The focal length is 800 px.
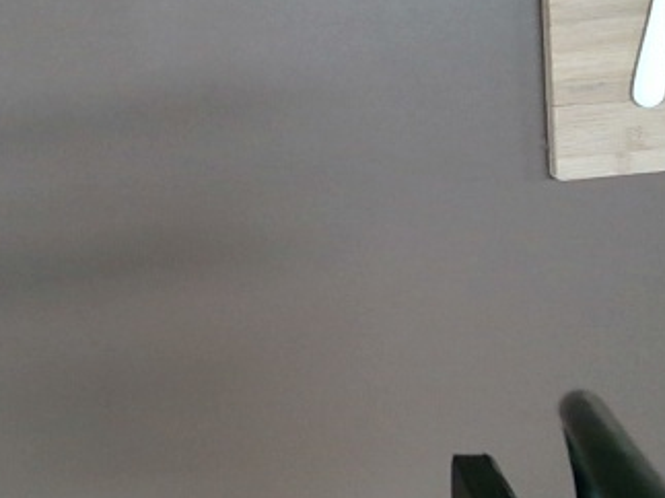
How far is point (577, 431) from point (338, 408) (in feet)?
1.69

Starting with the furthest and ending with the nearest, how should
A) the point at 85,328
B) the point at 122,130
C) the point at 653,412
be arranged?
the point at 653,412, the point at 85,328, the point at 122,130

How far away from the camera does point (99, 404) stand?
2.105ft

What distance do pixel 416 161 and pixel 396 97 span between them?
50 mm

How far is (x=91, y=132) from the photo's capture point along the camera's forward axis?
57.9 cm

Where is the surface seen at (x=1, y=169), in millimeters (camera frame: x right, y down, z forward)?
(-252, -60, 583)

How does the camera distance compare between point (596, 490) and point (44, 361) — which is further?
point (44, 361)

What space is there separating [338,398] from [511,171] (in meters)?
0.22

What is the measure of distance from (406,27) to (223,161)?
0.545 ft

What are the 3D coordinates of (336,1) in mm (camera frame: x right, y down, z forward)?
(3, -178, 561)

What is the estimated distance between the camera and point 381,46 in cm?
57.2

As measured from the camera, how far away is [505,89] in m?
0.59

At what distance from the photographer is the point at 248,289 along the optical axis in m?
0.62

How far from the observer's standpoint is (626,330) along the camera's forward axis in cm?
64.4

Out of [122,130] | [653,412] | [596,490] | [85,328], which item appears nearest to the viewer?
[596,490]

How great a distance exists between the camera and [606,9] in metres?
0.56

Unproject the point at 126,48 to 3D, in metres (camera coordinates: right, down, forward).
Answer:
(-0.151, -0.147, 0.563)

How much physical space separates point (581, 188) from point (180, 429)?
1.201 ft

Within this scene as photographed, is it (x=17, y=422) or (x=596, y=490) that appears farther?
(x=17, y=422)

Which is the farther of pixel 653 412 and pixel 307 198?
pixel 653 412

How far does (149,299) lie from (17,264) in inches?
4.18

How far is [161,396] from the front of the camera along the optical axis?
642 millimetres

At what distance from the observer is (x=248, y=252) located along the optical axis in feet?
2.01
